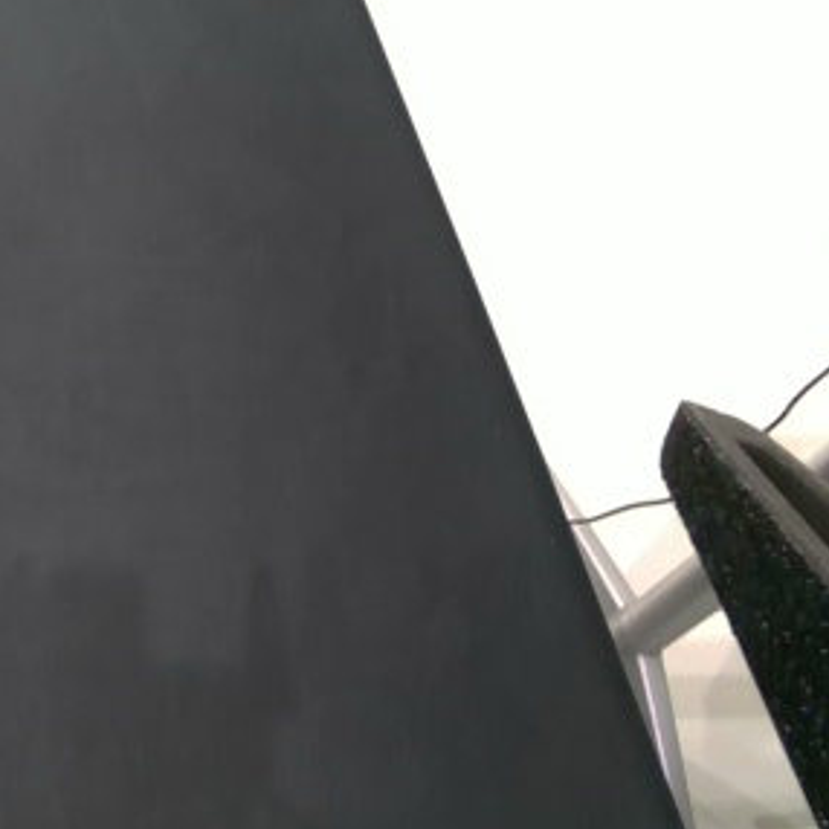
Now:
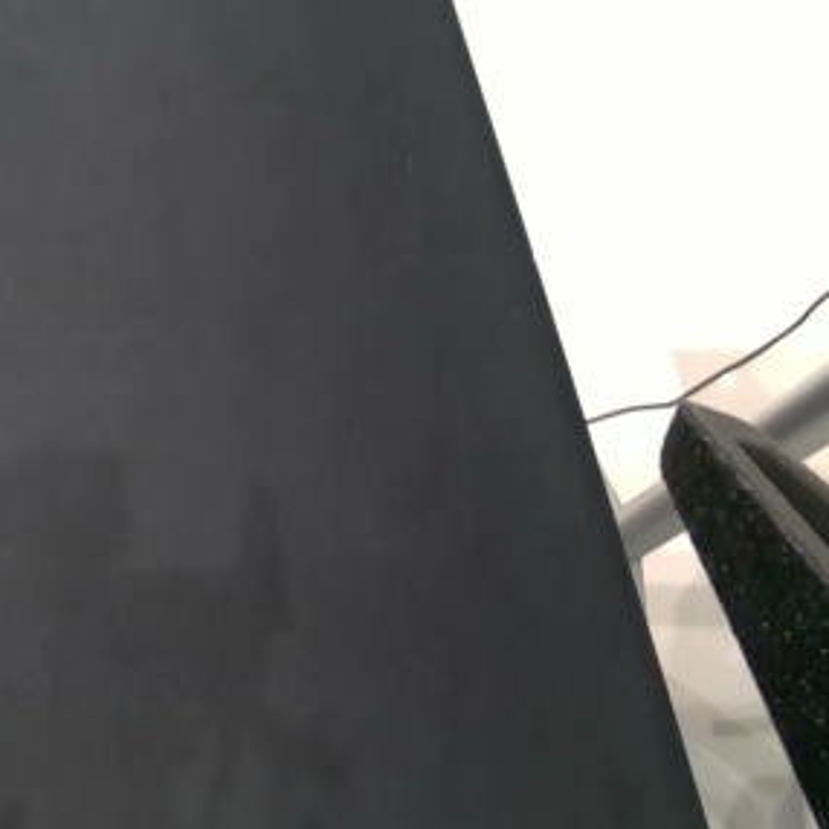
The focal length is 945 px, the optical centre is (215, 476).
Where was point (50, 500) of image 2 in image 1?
[62, 635]
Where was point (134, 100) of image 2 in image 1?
[130, 255]
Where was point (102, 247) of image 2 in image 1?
[104, 393]
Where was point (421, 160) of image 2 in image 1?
[400, 293]
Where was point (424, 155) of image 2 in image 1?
[402, 288]
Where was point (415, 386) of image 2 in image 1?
[406, 507]
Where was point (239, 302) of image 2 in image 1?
[234, 437]
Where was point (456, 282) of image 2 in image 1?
[439, 405]
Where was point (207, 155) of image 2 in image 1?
[199, 301]
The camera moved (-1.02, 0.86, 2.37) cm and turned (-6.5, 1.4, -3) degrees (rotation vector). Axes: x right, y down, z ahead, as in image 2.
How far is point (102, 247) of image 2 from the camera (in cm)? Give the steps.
Match in image 1: (104, 393)
Lens distortion: small
Corrected for the turn = (104, 393) rotated by (6.5, -1.4, 3) degrees = (86, 277)
Shift in y = 277 - 247 = 30 px
Pixels from centre = 277 - 476 = -199 px
Depth = (focal length · move down - pixels from centre · move ahead) / shift = (945 · 0.86 - (-199) · 2.37) / 30 = (812.7 - (-471.63)) / 30 = 1284.33 / 30 = 42.8 cm
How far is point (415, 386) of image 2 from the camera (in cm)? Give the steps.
Match in image 1: (406, 507)
Lens distortion: small
Corrected for the turn = (406, 507) rotated by (6.5, -1.4, 3) degrees = (383, 409)
Shift in x = 383 - 415 = -32 px
Pixels from centre = 383 - 215 = 168 px
Depth = (focal length · move right - pixels from centre · move ahead) / shift = (945 · (-1.02) - 168 · 2.37) / (-32) = (-963.9 - 398.16) / (-32) = -1362.06 / (-32) = 42.6 cm
